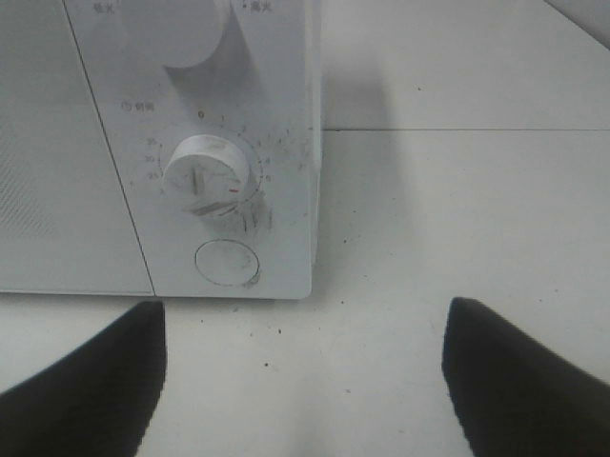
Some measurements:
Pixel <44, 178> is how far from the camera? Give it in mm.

243 millimetres

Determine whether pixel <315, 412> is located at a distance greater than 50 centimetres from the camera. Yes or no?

no

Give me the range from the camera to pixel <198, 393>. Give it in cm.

25.3 centimetres

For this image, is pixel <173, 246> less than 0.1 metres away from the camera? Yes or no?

no

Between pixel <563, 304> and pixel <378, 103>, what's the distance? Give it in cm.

32.7 centimetres

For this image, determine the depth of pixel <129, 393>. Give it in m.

0.096 metres

